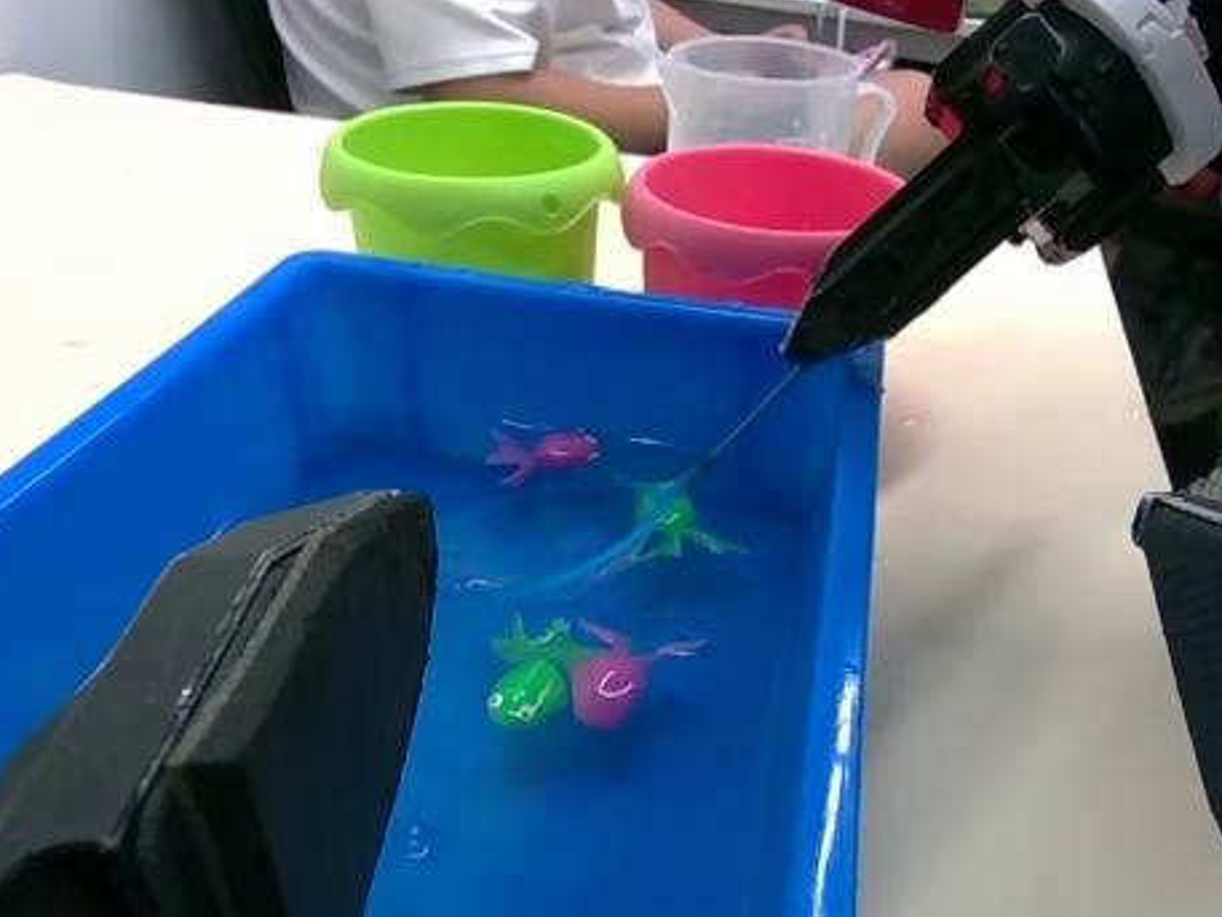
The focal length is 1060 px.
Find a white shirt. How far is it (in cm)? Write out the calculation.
Pixel: (386, 14)
Endpoints: (276, 24), (651, 24)
Size in pixels = 651 - 276 = 375 px
Actual size ≈ 32.9 cm
Depth = focal length × actual size / size in pixels = 1060 × 32.9 / 375 = 93.0 cm
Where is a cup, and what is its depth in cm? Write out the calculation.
Pixel: (731, 86)
Endpoints: (665, 90), (895, 102)
Size in pixels = √((895 - 665)² + (102 - 90)²) = 230 px
Actual size ≈ 11.4 cm
Depth = focal length × actual size / size in pixels = 1060 × 11.4 / 230 = 52.5 cm
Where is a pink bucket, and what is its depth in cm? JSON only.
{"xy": [766, 239], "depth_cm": 32.8}
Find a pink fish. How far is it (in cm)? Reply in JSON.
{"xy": [565, 453], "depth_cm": 35.2}
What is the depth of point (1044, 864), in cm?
26.9
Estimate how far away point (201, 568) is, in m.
0.072
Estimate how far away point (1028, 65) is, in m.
0.251
